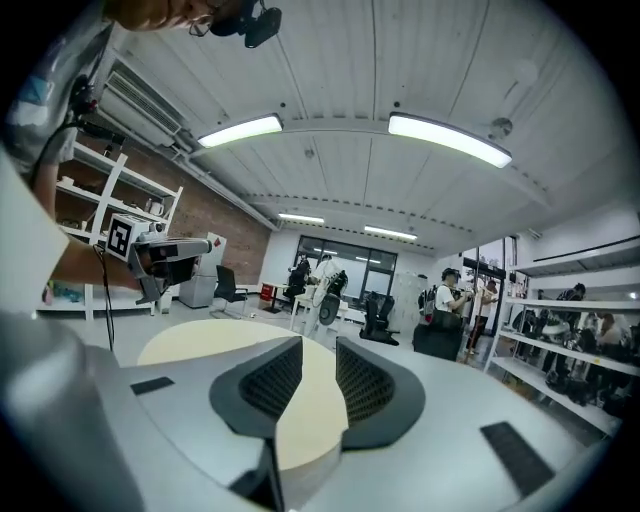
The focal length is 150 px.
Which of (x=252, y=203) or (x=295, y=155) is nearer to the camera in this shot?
(x=295, y=155)

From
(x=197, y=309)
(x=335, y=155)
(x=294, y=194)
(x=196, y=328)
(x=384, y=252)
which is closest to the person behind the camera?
(x=196, y=328)

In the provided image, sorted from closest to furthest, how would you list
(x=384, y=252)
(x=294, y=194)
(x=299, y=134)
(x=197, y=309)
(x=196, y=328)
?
(x=196, y=328) < (x=299, y=134) < (x=197, y=309) < (x=294, y=194) < (x=384, y=252)

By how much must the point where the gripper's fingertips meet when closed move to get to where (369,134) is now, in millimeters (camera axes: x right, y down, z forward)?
(568, -1441, 1181)

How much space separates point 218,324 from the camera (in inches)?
37.17

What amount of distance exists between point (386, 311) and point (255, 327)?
4.08 m

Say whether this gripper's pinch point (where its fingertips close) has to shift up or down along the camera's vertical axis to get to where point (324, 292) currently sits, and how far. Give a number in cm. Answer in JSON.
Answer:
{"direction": "down", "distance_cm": 41.4}

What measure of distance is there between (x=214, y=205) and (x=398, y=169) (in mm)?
3964

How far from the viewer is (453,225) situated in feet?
9.10

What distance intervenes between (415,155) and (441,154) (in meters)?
0.34

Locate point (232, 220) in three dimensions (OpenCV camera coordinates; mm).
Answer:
(-2406, -1209, 3862)

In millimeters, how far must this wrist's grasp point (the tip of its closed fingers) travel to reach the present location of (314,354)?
1015

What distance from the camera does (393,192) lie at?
8.185ft

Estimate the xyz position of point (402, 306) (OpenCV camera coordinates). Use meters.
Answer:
(2.698, 1.379, 4.316)

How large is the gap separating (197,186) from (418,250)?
6.70 metres

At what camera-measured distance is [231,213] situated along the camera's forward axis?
12.362 feet

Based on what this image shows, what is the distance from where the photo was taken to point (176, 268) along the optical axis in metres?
0.21

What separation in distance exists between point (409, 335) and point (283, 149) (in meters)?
5.80

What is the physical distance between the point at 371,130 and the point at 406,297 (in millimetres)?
4574

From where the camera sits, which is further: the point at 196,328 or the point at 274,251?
the point at 274,251

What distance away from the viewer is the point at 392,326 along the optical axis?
14.028ft

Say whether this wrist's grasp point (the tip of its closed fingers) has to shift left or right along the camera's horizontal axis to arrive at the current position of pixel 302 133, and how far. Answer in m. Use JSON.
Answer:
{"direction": "left", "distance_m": 0.170}

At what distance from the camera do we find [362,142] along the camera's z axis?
1.63 metres

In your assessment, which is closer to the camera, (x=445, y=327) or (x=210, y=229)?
(x=445, y=327)

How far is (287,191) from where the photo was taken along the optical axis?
3.44 m

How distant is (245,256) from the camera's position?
15.518ft

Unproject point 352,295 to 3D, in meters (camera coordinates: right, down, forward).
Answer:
(1.251, 1.159, 5.229)
